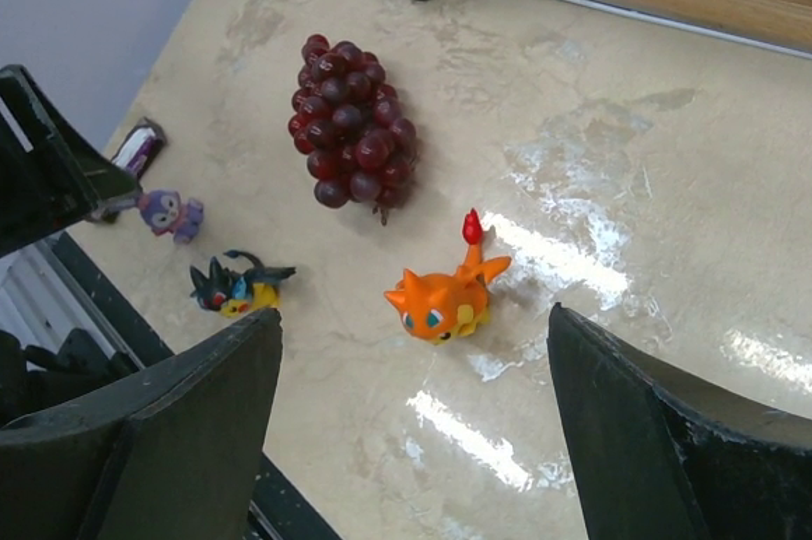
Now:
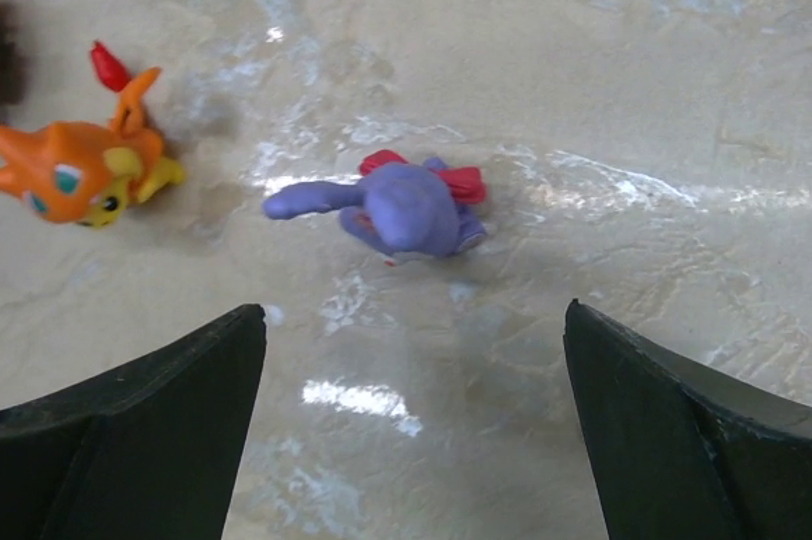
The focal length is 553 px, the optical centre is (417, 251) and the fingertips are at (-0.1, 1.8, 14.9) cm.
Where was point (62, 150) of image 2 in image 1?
[438, 300]
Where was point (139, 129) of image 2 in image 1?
[477, 284]
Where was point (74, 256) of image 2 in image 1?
[391, 328]
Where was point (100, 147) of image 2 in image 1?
[457, 302]
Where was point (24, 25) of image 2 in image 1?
[425, 159]
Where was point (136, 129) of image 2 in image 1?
[473, 280]
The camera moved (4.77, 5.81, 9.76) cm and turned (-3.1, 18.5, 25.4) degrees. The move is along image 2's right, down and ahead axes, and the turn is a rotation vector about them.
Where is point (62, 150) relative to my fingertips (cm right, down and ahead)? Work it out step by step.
Match in image 1: (438, 300)
Lens distortion: small
Without the rotation = (438, 300) rotated by (3.1, -18.5, -25.4) degrees = (275, 298)
Parallax in x = 275 - 62 = 213 px
Pixels from centre = 275 - 417 = -142 px
Depth = (focal length × move right - pixels from centre × move ahead) / parallax = (553 × 4.77 - (-142) × 9.76) / 213 = (2637.81 - (-1385.92)) / 213 = 4023.73 / 213 = 18.9 cm
Right of the camera ≈ -12.3 cm
Down from the camera ≈ -3.5 cm
Offset = (right, down, depth) - fingertips = (-12.3, -3.5, 18.9) - (-0.1, 1.8, 14.9) = (-12.2, -5.3, 4.0) cm
Between the fingers? no
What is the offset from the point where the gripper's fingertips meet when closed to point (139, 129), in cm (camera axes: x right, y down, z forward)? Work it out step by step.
Match in image 1: (477, 284)
Lens distortion: small
Without the rotation = (477, 284) rotated by (3.1, -18.5, -25.4) degrees = (304, 265)
Parallax in x = 304 - 139 = 165 px
Pixels from centre = 304 - 417 = -113 px
Depth = (focal length × move right - pixels from centre × move ahead) / parallax = (553 × 4.77 - (-113) × 9.76) / 165 = (2637.81 - (-1102.88)) / 165 = 3740.69 / 165 = 22.7 cm
Right of the camera = (x - centre x) × depth / focal length = (139 - 417) × 22.7 / 553 = -11.4 cm
Down from the camera = (y - centre y) × depth / focal length = (129 - 251) × 22.7 / 553 = -5.0 cm
Offset = (right, down, depth) - fingertips = (-11.4, -5.0, 22.7) - (-0.1, 1.8, 14.9) = (-11.3, -6.8, 7.8) cm
Between the fingers? no
